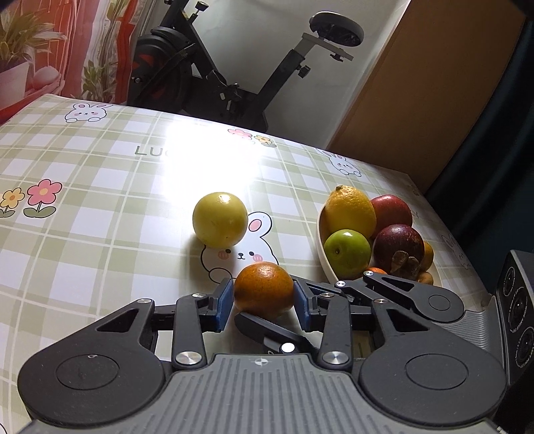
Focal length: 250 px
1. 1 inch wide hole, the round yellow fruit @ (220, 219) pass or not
No.
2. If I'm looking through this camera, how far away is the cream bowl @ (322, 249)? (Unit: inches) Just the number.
8.5
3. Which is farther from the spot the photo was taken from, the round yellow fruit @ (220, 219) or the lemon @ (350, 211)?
lemon
